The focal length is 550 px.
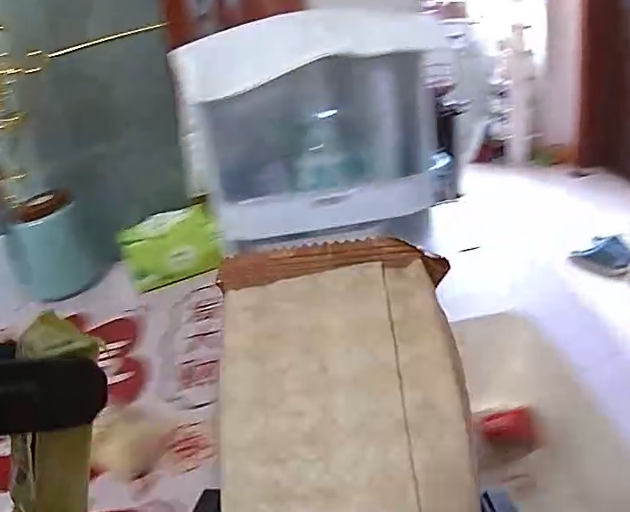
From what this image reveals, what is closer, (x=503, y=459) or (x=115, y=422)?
(x=503, y=459)

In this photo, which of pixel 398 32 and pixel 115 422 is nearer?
pixel 115 422

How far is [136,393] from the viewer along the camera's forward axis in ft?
1.573

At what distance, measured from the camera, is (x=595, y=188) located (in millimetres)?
2595

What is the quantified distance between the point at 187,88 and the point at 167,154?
26.1cm

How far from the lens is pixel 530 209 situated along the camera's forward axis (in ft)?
7.943

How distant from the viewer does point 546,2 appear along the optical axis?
2.672 m

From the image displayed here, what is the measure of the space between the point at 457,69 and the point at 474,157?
1.768 feet

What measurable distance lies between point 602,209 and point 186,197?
7.328ft

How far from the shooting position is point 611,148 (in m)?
2.773

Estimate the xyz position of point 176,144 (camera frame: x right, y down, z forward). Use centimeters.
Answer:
(-19.2, -16.0, 73.5)

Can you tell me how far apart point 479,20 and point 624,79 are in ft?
2.914

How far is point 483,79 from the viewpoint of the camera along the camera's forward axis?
2969 mm

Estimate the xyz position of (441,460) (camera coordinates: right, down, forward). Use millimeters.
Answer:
(22, 36, 90)

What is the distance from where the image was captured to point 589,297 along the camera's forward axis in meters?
1.726

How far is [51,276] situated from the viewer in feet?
2.162

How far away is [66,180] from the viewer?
0.730m

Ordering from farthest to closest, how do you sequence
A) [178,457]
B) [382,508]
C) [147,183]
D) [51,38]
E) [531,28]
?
[531,28]
[147,183]
[51,38]
[178,457]
[382,508]

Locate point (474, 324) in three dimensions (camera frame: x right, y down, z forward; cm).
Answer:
(11.3, 4.7, 37.2)

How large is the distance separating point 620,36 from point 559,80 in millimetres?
470

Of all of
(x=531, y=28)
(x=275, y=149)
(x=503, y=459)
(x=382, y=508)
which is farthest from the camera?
(x=531, y=28)

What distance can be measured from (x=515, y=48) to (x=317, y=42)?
267.2 centimetres

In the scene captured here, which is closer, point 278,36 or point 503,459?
point 503,459
